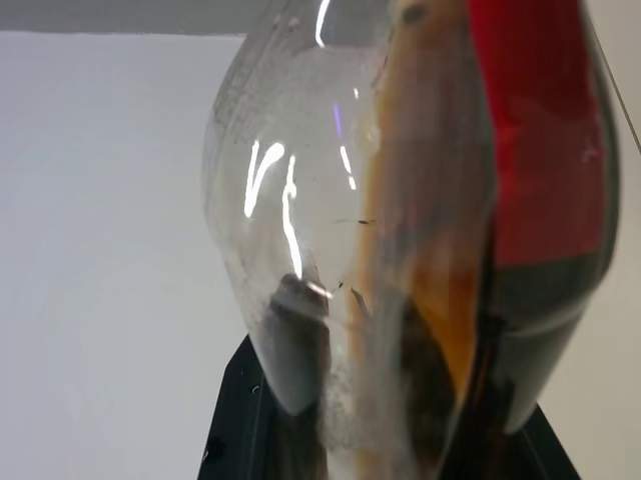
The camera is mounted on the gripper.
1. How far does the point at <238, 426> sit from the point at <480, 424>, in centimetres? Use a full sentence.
distance from the point at <480, 424> to the point at <238, 426> is roughly 3.9 centimetres
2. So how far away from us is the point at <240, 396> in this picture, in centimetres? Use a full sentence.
The estimated depth of the point at <240, 396> from the camera is 7.1 centimetres.
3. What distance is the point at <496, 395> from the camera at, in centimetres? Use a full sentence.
The point at <496, 395> appears at a camera distance of 6.4 centimetres.
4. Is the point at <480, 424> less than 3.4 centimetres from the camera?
no
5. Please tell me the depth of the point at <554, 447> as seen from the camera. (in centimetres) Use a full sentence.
The distance between the lens and the point at <554, 447> is 7.1 centimetres.
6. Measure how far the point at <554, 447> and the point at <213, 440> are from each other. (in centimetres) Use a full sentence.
distance from the point at <554, 447> to the point at <213, 440> is roughly 6.1 centimetres
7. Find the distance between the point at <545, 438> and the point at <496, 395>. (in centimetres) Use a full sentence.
The direct distance between the point at <545, 438> and the point at <496, 395> works out to 1.6 centimetres.
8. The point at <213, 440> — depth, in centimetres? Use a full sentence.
In this image, the depth of the point at <213, 440> is roughly 6.6 centimetres.
